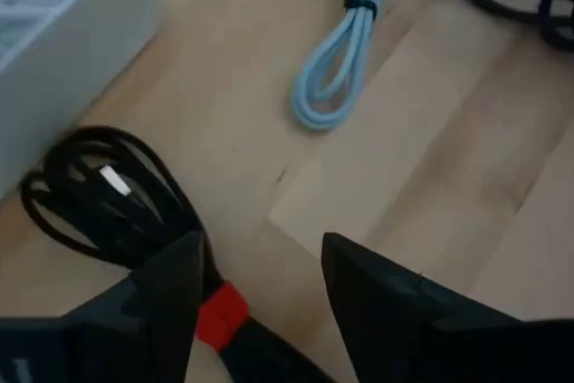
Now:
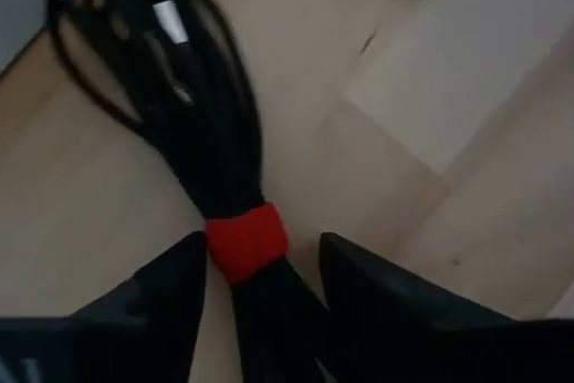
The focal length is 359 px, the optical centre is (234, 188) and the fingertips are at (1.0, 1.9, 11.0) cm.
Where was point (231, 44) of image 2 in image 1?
[168, 179]
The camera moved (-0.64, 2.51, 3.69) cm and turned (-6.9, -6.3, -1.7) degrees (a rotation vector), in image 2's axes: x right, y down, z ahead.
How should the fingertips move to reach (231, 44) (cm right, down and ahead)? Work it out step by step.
Match in image 1: (168, 179)
Lens distortion: small
With the camera's turn undone = (168, 179) rotated by (6.9, 6.3, 1.7) degrees = (209, 134)
Parallax in y = 134 - 44 = 90 px
Pixels from centre = 134 - 188 = -54 px
Depth = (focal length * move down - pixels from centre * move ahead) / parallax = (359 * 2.51 - (-54) * 3.69) / 90 = (901.09 - (-199.26)) / 90 = 1100.35 / 90 = 12.2 cm
Right of the camera = (x - centre x) * depth / focal length = (231 - 234) * 12.2 / 359 = -0.1 cm
Down from the camera = (y - centre y) * depth / focal length = (44 - 188) * 12.2 / 359 = -4.9 cm
Offset = (right, down, depth) - fingertips = (-0.1, -4.9, 12.2) - (1.0, 1.9, 11.0) = (-1.1, -6.8, 1.2) cm
Between the fingers? no
